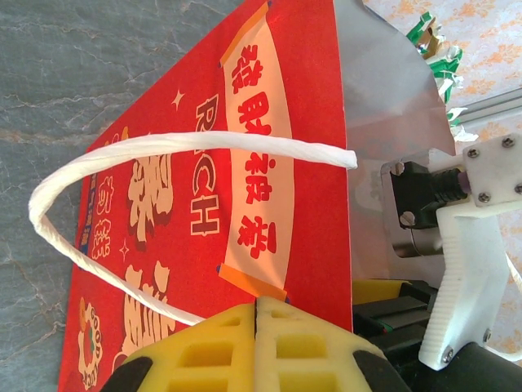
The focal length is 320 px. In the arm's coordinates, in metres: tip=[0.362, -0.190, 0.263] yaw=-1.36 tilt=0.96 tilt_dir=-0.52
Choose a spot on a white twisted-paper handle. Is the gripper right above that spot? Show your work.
White twisted-paper handle: at (213, 139)
Spot straight below the gripper: (139, 295)
Error right in the picture ~ -0.009 m (as if seen from straight overhead; perspective puts the point's pixel right of the landing spot)
Error up in the picture ~ 0.056 m
Picture right, in the arm's axes = (cos(yaw), sin(yaw)) = (cos(-1.36), sin(-1.36)) = (0.209, -0.978)
Picture up, in the arm's axes = (-sin(yaw), cos(yaw)) = (0.978, 0.209)
Move = error right * picture right + error up * picture up = -0.009 * (0.209, -0.978) + 0.056 * (0.978, 0.209) = (0.053, 0.021) m
New position = tip + move = (0.362, -0.190) + (0.053, 0.021) = (0.415, -0.169) m
Length of the move = sqrt(0.053**2 + 0.021**2) = 0.057 m
Lined up (within 0.02 m)? 0.057 >= 0.02, so no
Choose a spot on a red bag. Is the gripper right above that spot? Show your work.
Red bag: at (209, 229)
Spot straight below the gripper: (139, 295)
Error right in the picture ~ 0.008 m
Error up in the picture ~ 0.030 m
Picture right, in the arm's axes = (cos(yaw), sin(yaw)) = (cos(-1.36), sin(-1.36)) = (0.209, -0.978)
Picture up, in the arm's axes = (-sin(yaw), cos(yaw)) = (0.978, 0.209)
Move = error right * picture right + error up * picture up = 0.008 * (0.209, -0.978) + 0.030 * (0.978, 0.209) = (0.031, -0.002) m
New position = tip + move = (0.362, -0.190) + (0.031, -0.002) = (0.393, -0.192) m
Length of the move = sqrt(0.031**2 + (-0.002)**2) = 0.031 m
Lined up (within 0.02 m)? 0.031 >= 0.02, so no
